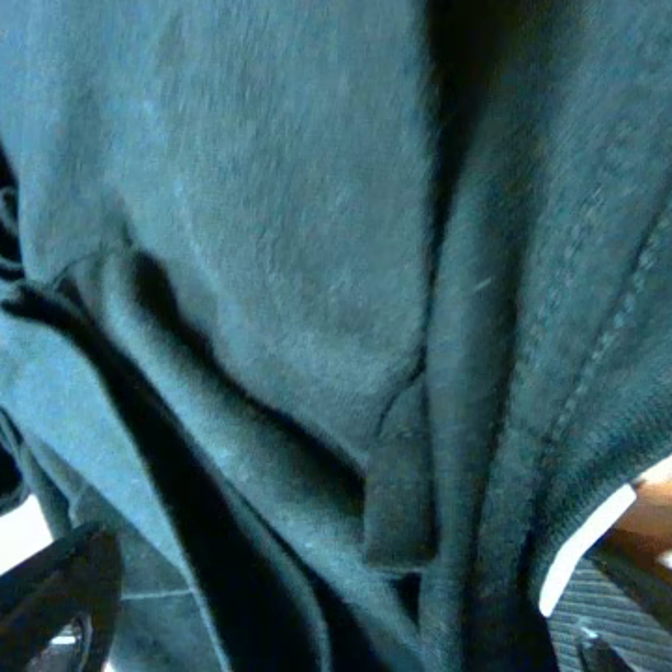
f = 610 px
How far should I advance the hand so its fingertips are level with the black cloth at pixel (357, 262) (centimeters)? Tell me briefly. Estimated 2.1 cm.
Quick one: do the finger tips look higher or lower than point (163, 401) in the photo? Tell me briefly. In the photo, the finger tips appear lower than point (163, 401).
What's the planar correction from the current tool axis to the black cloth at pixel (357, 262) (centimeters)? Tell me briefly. 0.4 cm right and 4.1 cm up, then it's aligned.
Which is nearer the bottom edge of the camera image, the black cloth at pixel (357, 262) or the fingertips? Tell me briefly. The fingertips are closer to the bottom edge than the black cloth at pixel (357, 262).
